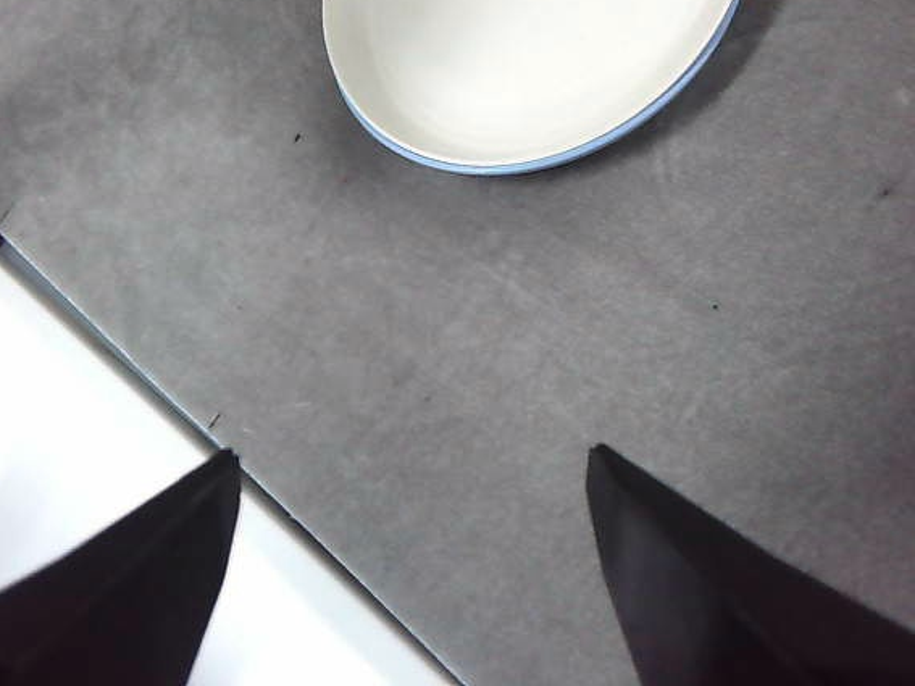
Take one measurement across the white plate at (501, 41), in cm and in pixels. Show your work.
Real span ≈ 18.5 cm
Edge pixels: (326, 42), (715, 42)
Span in pixels = 715 − 326 = 389 px
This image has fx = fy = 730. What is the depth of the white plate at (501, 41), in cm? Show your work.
Distance from the camera = focal length × real span / span in pixels = 730 × 18.5 / 389 = 34.7 cm
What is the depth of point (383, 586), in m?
0.31
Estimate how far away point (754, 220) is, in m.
0.30
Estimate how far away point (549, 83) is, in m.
0.35
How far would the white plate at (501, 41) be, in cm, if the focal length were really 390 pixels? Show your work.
Distance from the camera = focal length × real span / span in pixels = 390 × 18.5 / 389 = 18.5 cm
